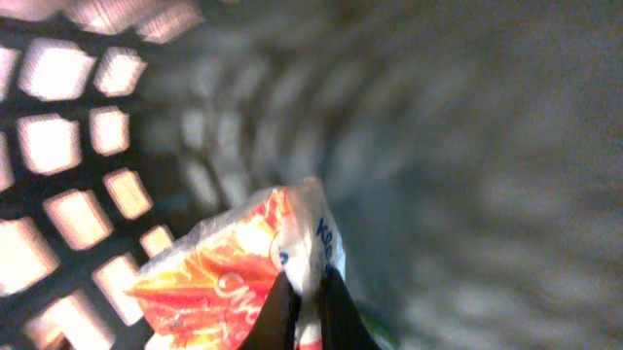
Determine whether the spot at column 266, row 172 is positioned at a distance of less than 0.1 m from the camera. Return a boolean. false
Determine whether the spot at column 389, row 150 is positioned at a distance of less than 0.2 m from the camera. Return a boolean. true
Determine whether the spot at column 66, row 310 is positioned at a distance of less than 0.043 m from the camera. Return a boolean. false
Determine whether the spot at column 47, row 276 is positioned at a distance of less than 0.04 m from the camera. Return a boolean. false
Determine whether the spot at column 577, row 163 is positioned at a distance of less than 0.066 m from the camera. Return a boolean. false
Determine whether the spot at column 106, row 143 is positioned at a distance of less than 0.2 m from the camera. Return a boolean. true
